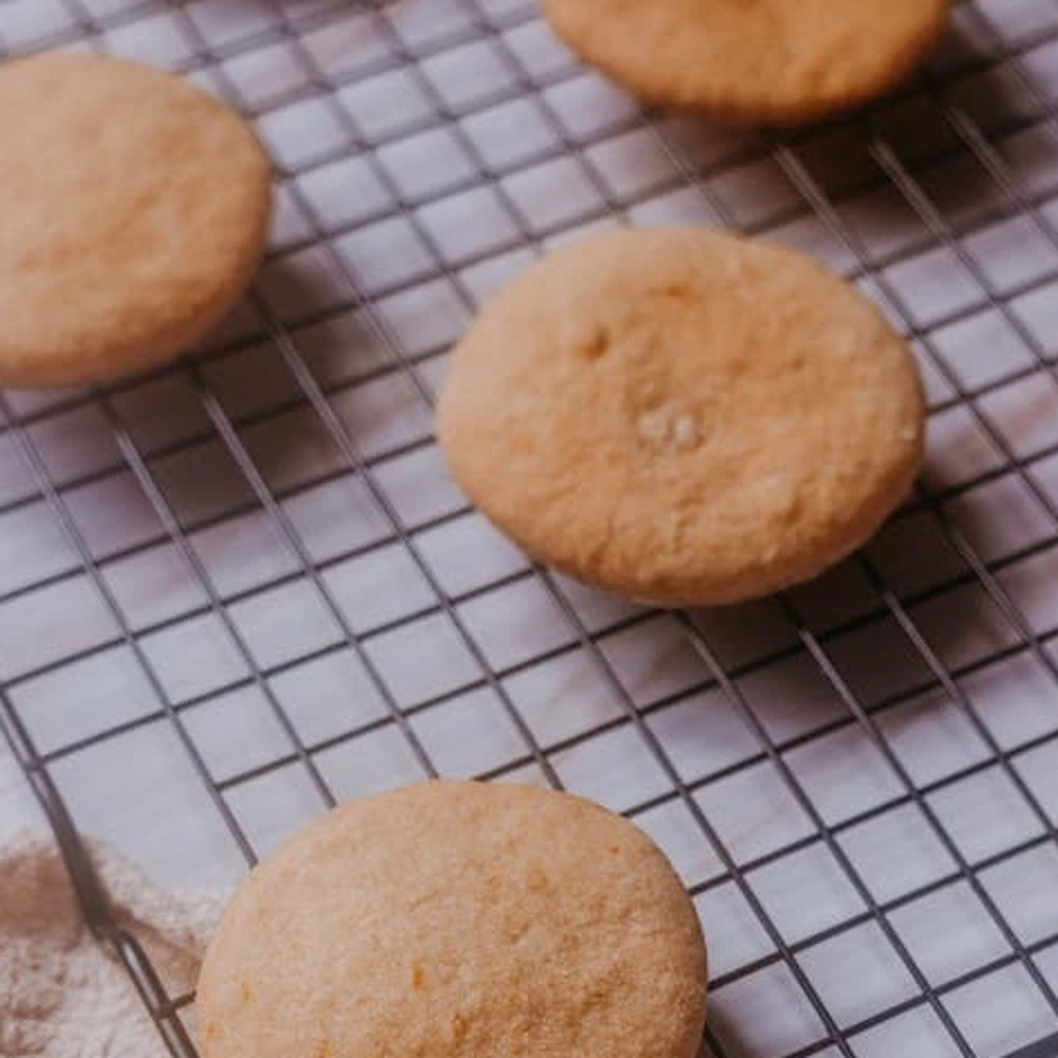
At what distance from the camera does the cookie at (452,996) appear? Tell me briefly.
The depth is 391 mm.
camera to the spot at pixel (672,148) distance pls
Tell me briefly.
Maybe 491 mm.
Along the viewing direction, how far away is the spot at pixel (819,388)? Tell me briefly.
Somewhere near 438 mm.
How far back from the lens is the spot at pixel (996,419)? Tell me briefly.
It's roughly 466 mm from the lens.
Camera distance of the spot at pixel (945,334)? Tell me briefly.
Estimated at 474 mm.
